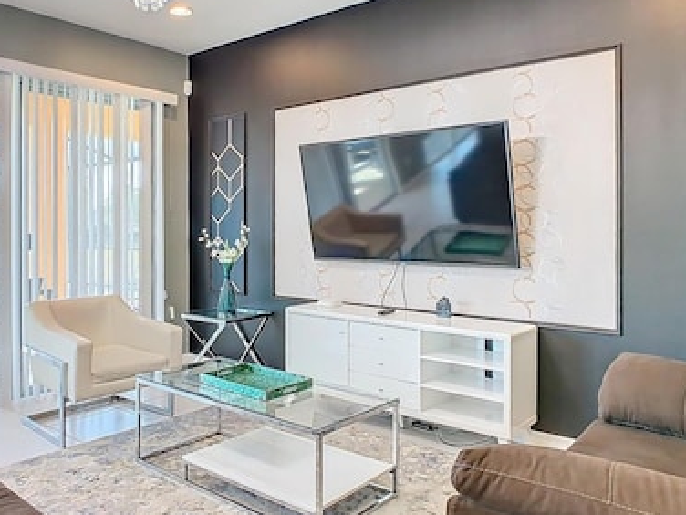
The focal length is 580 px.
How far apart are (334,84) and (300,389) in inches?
94.9

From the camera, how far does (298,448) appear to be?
2.88m

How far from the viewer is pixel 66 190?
4.15 m

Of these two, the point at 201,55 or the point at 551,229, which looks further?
the point at 201,55

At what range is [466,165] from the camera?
11.7 feet

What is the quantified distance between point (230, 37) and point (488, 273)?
279 centimetres

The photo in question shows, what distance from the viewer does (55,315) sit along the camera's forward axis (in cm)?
357

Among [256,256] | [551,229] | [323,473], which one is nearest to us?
[323,473]

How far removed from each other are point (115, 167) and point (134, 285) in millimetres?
1011

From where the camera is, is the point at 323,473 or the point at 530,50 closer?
the point at 323,473

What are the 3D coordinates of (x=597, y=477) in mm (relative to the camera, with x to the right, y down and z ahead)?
(519, 457, 1330)

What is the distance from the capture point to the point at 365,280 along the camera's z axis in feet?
13.8

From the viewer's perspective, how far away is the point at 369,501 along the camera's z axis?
2722 mm

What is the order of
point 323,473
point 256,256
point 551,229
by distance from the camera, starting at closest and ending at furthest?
point 323,473
point 551,229
point 256,256

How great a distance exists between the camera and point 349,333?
380cm

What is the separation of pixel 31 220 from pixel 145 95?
1435mm

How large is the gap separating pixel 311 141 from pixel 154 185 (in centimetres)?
148

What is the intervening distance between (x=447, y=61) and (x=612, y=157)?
45.0 inches

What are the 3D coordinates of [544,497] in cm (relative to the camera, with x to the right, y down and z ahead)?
(41, 50, 132)

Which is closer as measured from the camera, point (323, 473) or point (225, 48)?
point (323, 473)

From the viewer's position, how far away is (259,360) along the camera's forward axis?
15.8 feet

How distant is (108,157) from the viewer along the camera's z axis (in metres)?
4.46

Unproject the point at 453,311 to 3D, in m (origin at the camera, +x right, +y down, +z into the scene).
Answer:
(0.67, 0.33, 3.85)
